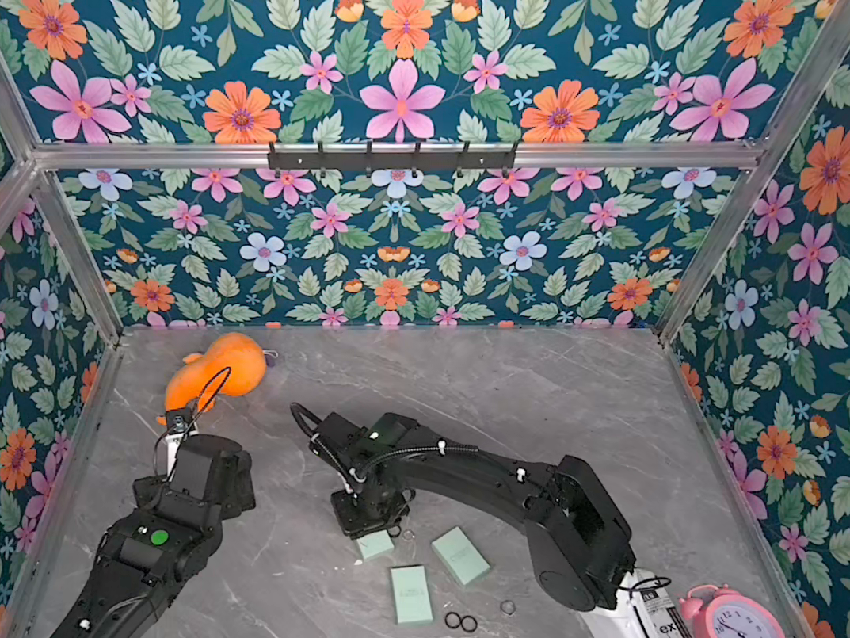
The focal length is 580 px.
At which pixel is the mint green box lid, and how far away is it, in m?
(411, 597), 0.856 m
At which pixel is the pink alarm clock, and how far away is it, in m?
(738, 634), 0.816 m
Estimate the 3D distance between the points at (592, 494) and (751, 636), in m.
0.480
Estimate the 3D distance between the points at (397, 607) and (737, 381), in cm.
73.9
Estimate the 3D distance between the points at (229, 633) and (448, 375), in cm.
61.1
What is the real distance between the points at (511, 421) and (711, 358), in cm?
41.9
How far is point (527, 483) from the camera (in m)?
0.568
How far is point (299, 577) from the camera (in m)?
0.904
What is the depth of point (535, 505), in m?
0.551
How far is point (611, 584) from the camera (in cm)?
58.7
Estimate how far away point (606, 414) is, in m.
1.097
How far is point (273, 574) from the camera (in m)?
0.905
